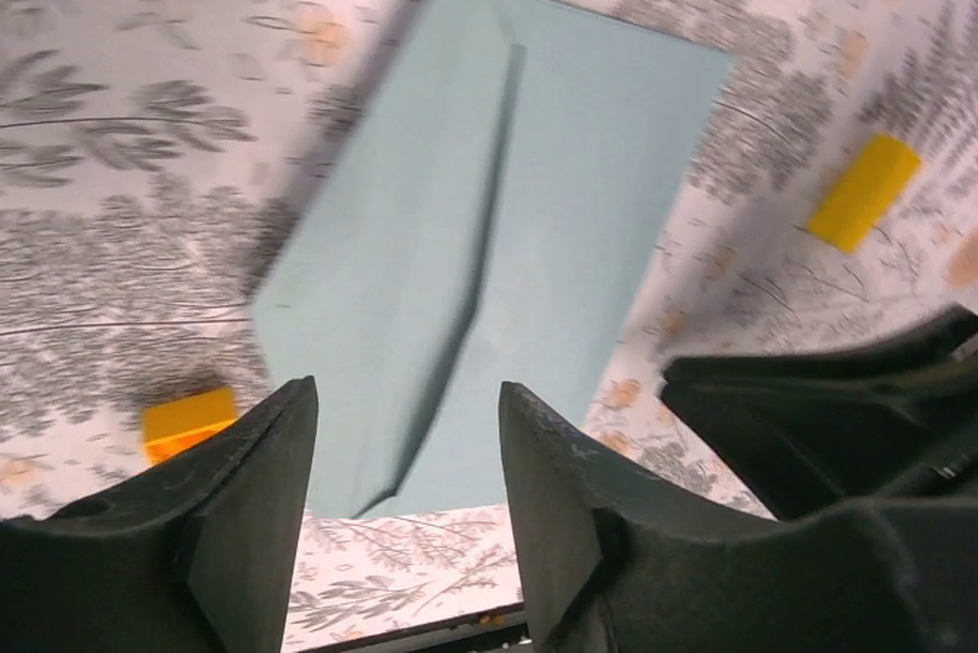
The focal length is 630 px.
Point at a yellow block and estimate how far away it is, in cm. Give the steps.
Pixel: (878, 176)
Edge pixels: (843, 176), (885, 209)
Span in the image = sqrt((885 - 843)^2 + (209 - 176)^2) = 53 px
Physical span ≈ 2.5 cm
Depth = focal length * physical span / span in the image = 630 * 2.5 / 53 = 29.7 cm
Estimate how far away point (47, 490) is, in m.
0.229
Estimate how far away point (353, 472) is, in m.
0.277
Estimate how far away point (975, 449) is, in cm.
20.9
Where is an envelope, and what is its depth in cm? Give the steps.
Pixel: (451, 285)
Edge pixels: (356, 516), (564, 6)
Span in the image = sqrt((564 - 356)^2 + (516 - 6)^2) = 551 px
Physical span ≈ 22.2 cm
Depth = focal length * physical span / span in the image = 630 * 22.2 / 551 = 25.4 cm
